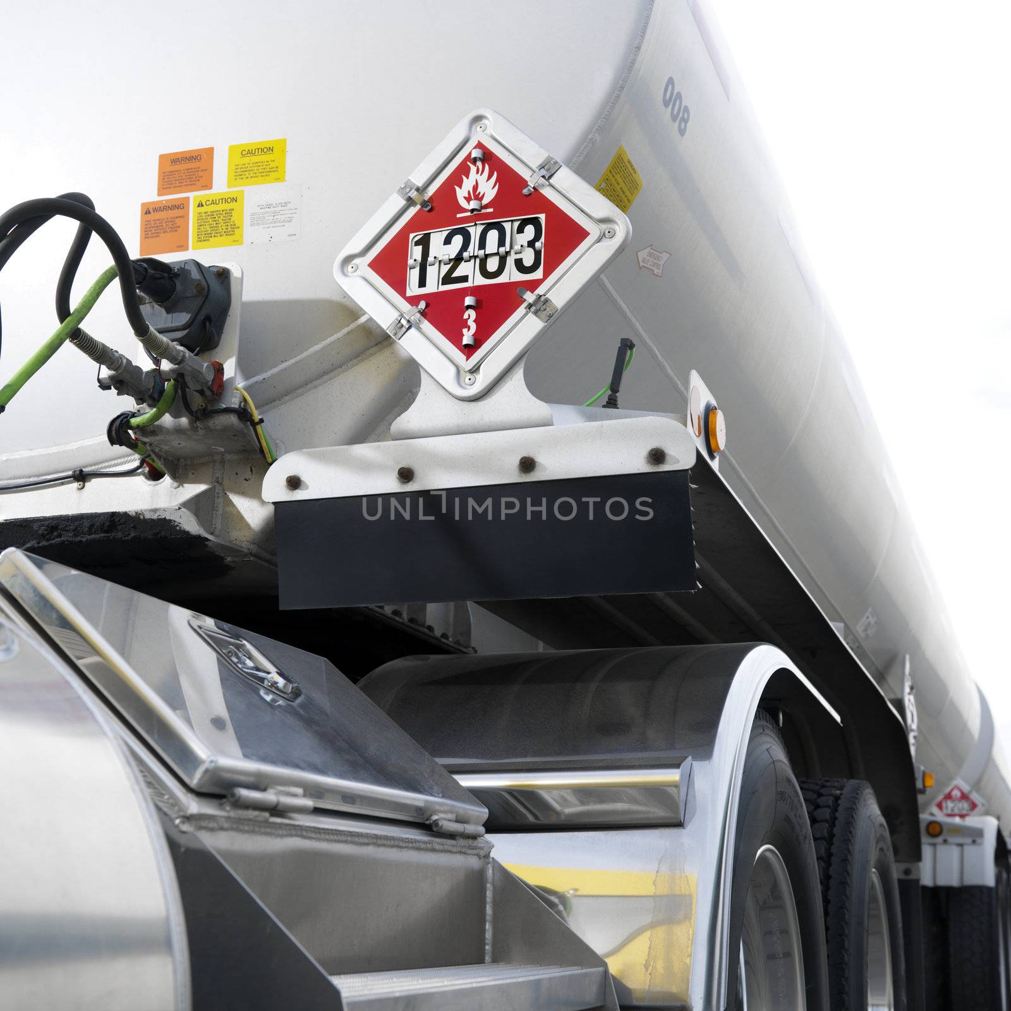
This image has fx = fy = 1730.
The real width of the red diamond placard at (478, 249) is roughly 0.26 metres.
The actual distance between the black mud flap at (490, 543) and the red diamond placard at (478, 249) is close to 0.46 metres.
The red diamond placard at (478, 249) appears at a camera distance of 2.64 metres.
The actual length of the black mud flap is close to 0.59 metres.
